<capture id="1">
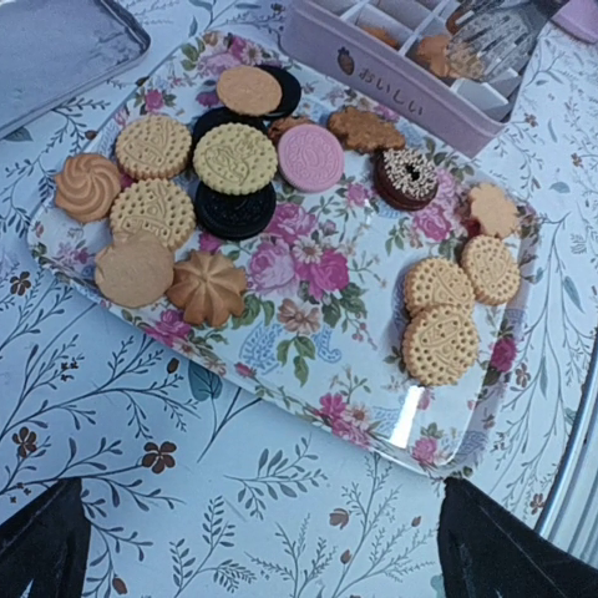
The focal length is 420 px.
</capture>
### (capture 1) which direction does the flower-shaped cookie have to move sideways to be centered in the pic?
right

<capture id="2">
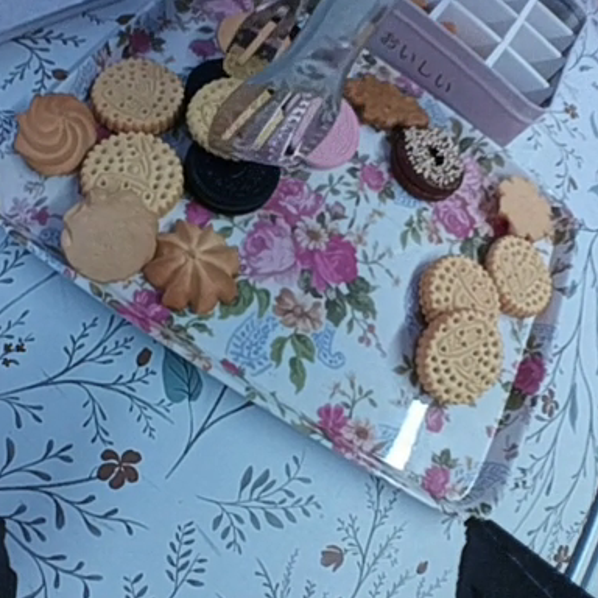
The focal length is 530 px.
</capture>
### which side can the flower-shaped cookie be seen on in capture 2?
left

